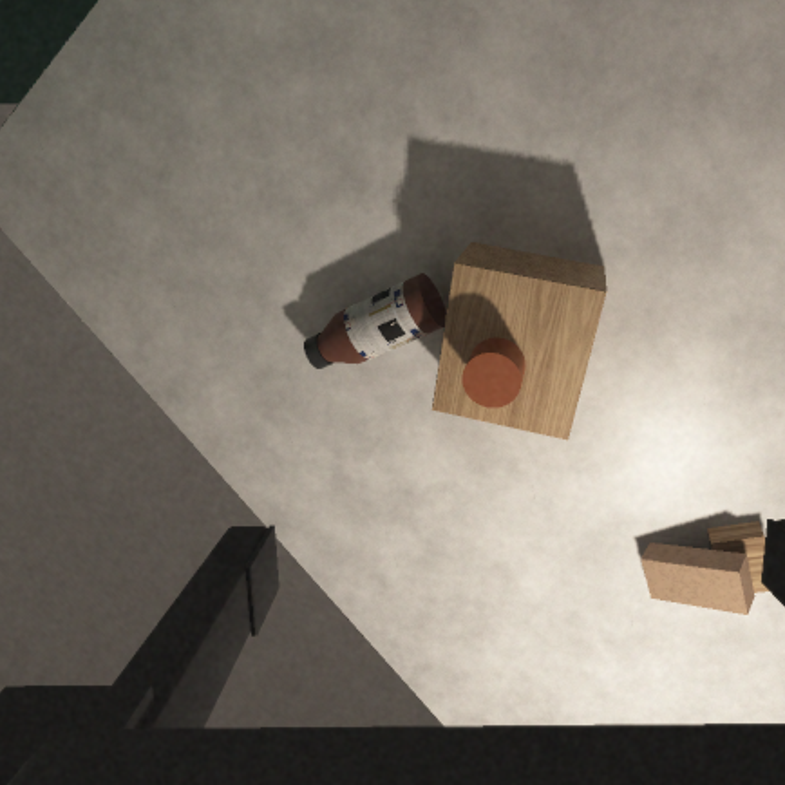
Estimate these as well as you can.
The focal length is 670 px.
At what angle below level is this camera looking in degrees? 62
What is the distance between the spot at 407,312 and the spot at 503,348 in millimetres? 98
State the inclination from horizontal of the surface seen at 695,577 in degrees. 24
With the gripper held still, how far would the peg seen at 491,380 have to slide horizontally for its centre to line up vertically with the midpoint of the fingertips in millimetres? 105
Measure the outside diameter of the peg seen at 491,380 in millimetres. 43
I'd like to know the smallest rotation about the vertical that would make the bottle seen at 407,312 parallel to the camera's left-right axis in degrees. 29
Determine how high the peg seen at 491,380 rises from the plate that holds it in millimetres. 34
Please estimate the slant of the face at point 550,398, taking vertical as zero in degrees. 90
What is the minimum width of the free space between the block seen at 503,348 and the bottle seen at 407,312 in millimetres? 7
